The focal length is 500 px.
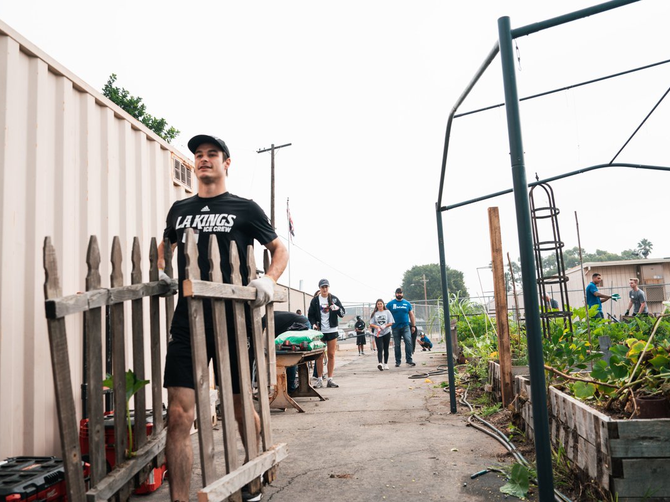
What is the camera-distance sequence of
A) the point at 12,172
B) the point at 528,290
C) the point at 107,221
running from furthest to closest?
the point at 107,221 > the point at 12,172 > the point at 528,290

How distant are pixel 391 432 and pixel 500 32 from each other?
11.9 feet

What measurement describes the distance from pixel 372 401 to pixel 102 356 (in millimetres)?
4604

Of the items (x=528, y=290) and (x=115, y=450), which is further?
(x=115, y=450)

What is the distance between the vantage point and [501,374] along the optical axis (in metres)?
5.08

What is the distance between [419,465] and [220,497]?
1672 mm

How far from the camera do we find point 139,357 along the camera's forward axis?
3.01 metres

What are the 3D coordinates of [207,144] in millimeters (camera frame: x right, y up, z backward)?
(-814, 679, -3179)

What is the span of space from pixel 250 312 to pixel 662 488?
2328mm

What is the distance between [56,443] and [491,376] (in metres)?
4.52

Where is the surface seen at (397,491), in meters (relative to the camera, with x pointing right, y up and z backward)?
(0.38, -1.47, -3.05)

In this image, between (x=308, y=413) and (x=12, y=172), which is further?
(x=308, y=413)

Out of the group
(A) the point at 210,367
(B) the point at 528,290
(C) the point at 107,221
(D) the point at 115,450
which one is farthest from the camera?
(A) the point at 210,367

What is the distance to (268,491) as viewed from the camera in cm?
317

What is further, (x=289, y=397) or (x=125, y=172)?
(x=289, y=397)

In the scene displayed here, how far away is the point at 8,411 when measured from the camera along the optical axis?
3.10 meters

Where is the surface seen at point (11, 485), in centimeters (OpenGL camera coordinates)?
(-143, -104, -220)

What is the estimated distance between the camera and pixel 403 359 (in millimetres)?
14173

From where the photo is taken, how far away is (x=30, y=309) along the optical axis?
3.34 metres

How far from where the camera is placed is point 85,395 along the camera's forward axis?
142 inches

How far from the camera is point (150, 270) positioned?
310 cm

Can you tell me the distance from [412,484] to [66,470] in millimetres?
2008

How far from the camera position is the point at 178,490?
250 cm
